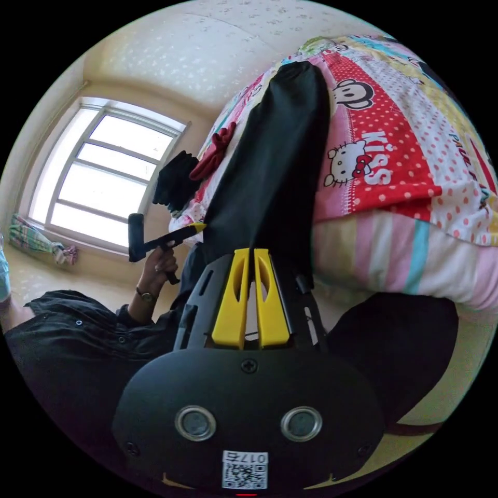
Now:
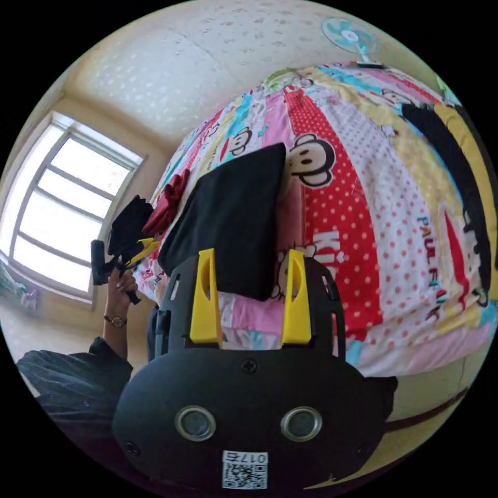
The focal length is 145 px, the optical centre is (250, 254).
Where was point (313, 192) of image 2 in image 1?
[357, 112]
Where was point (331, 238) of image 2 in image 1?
[378, 136]
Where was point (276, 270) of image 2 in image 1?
[329, 163]
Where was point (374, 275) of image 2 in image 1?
[423, 163]
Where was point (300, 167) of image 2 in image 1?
[344, 98]
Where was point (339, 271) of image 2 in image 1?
[390, 156]
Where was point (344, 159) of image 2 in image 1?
[381, 93]
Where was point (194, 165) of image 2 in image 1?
[240, 118]
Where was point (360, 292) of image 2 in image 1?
[414, 174]
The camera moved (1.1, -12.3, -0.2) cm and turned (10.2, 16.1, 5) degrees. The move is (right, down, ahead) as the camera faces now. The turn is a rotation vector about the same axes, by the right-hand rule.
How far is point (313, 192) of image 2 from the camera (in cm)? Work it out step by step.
Match in image 1: (357, 112)
Lens distortion: too large to triangulate
Depth ≈ 21.4 cm
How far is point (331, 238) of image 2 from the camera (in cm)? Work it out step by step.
Match in image 1: (378, 136)
Lens distortion: too large to triangulate
Depth ≈ 17.4 cm
